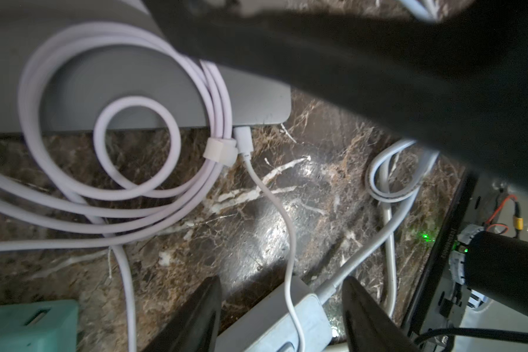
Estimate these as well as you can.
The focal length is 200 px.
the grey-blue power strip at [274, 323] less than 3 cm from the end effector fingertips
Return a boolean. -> false
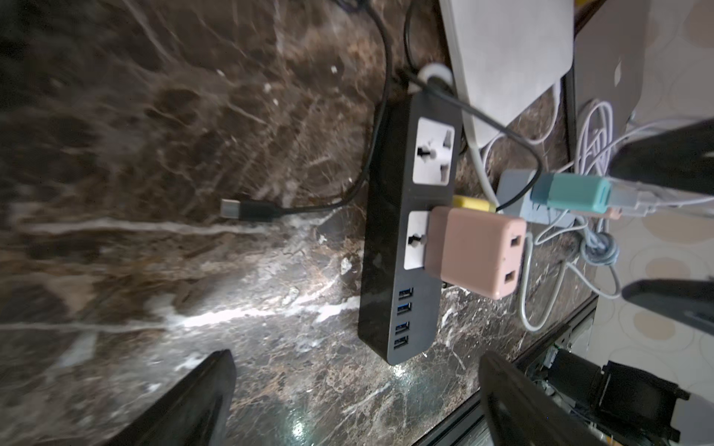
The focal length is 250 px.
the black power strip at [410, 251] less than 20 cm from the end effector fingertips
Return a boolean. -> true
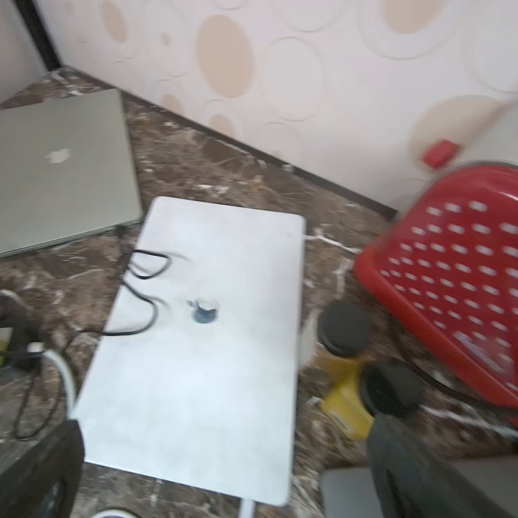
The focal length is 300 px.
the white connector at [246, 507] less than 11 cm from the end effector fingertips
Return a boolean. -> false
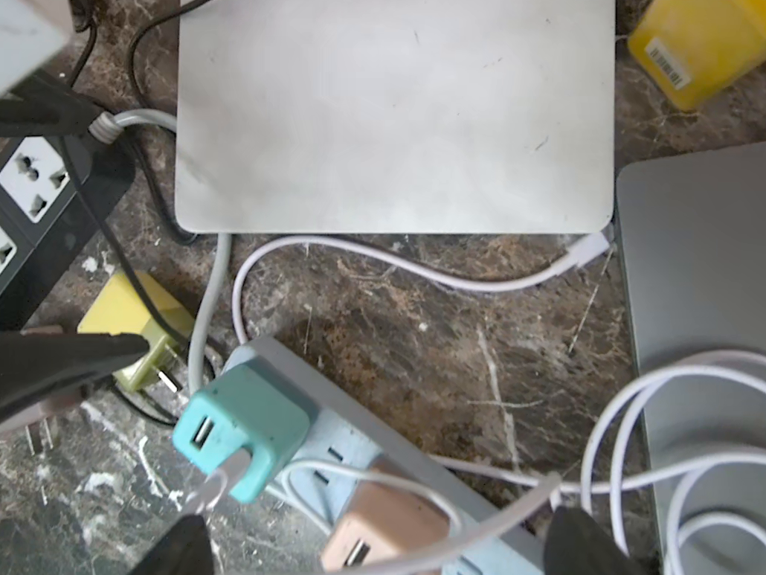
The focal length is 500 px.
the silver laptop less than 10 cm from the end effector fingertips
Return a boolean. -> false
